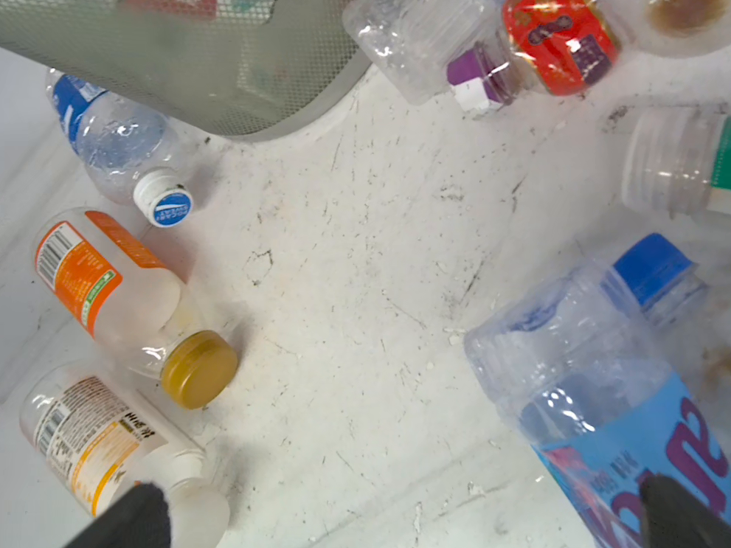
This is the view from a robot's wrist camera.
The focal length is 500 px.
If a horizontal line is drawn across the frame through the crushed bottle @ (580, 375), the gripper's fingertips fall below it.
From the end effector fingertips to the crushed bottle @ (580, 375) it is 6.8 centimeters.
